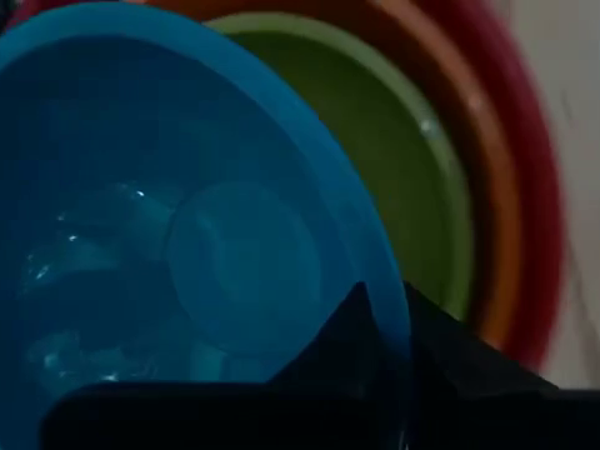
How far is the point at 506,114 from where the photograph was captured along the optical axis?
124 mm

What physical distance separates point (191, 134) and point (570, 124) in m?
0.191

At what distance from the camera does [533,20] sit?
0.202 m

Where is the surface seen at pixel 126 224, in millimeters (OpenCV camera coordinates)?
(-64, 0, 158)

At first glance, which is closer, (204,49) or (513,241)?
(204,49)

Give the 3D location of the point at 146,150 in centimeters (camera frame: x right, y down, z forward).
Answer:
(-5.1, -2.5, 14.2)

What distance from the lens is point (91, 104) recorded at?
13.0 centimetres

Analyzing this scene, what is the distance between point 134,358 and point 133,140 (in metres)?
0.082

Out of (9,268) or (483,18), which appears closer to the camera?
(483,18)

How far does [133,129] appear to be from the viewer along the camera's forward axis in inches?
5.37

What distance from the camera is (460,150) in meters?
0.139

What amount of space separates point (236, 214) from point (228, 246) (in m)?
0.013

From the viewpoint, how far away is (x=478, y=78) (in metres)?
0.128

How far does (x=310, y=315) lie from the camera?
0.137 metres

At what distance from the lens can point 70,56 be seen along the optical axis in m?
0.112

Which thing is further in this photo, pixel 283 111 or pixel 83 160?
pixel 83 160

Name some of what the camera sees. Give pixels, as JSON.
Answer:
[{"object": "lime green bowl", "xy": [376, 150]}]
